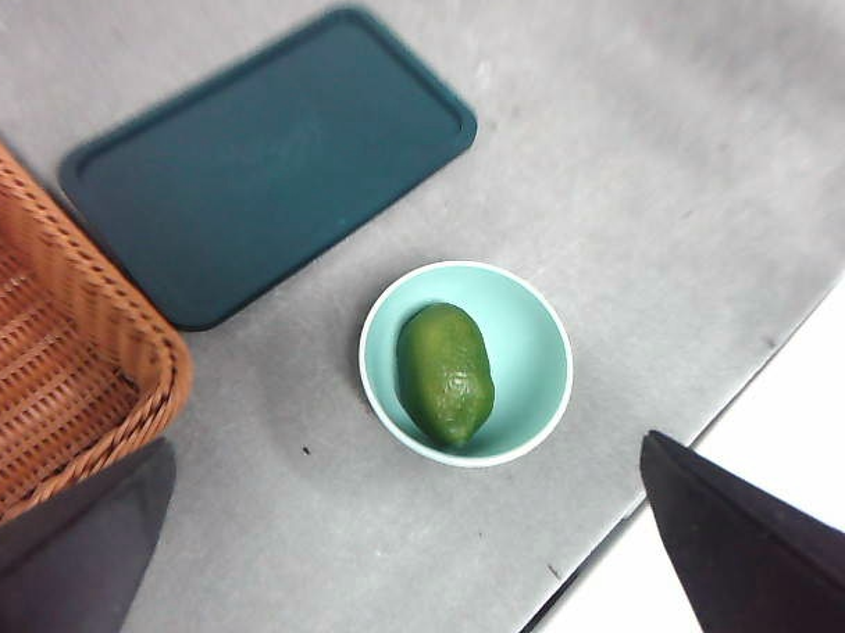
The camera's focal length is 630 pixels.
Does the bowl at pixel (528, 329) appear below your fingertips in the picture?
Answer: No.
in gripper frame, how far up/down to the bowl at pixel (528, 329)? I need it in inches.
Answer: The gripper should go 3.1 in down.
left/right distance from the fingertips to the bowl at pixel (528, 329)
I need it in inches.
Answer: I'd say 2.8 in right.
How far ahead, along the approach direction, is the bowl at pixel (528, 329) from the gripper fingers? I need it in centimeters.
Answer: Approx. 24.6 cm.
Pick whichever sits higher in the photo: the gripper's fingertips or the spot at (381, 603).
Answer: The gripper's fingertips are higher in the photo.
